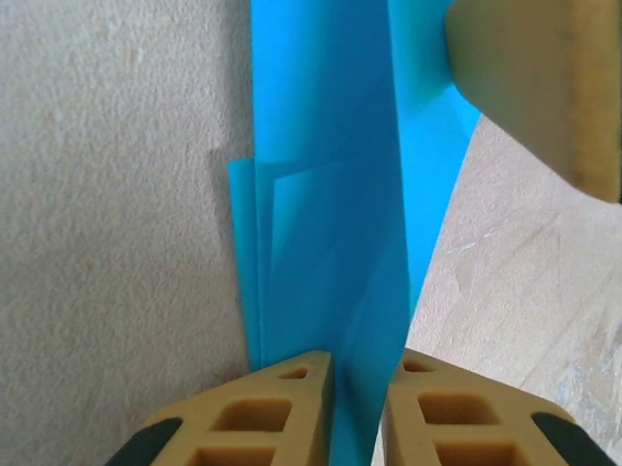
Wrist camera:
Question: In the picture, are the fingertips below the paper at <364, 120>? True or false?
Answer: true

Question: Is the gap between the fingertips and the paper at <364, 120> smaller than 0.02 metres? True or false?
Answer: false

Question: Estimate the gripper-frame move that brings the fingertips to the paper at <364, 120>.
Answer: right 0.002 metres; up 0.051 metres; forward 0.013 metres

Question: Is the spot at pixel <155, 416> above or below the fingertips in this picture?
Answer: below

